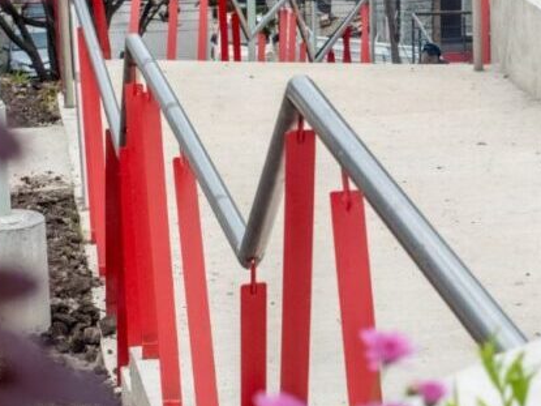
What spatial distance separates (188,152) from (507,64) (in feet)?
20.1

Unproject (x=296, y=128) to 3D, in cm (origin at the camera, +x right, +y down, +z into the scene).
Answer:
(5, -13, 353)

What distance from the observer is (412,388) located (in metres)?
1.67

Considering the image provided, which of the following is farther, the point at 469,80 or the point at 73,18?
the point at 469,80

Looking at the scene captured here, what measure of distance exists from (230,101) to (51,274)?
239cm

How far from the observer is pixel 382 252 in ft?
21.4

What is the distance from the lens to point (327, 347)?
5.50 m

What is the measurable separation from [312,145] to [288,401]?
201 cm

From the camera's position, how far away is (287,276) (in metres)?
3.74

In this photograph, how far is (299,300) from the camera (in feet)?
12.4

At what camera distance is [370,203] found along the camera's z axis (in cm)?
290

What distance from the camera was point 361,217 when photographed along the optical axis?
3.43 metres

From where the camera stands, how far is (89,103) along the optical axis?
7073 mm

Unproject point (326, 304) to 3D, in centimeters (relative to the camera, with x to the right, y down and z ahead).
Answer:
(17, 31, 599)

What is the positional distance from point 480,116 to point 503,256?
7.97 feet

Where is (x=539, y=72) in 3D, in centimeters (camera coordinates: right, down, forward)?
(128, -62, 936)

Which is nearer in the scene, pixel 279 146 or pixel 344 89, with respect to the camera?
pixel 279 146

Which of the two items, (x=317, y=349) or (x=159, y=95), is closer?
(x=159, y=95)

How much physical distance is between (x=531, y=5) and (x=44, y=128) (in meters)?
2.41

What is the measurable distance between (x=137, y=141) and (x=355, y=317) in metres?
1.56

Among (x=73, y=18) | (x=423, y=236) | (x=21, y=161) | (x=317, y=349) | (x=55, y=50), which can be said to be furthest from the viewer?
(x=55, y=50)

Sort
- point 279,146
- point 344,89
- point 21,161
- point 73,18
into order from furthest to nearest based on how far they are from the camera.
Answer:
point 344,89, point 73,18, point 279,146, point 21,161

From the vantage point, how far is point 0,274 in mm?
1264
